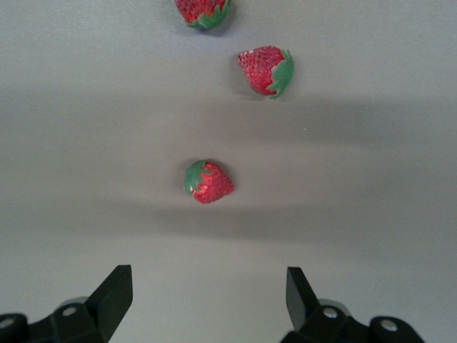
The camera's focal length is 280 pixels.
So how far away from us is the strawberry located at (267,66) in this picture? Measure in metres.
Approximately 0.170 m.

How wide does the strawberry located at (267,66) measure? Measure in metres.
Approximately 0.031 m.

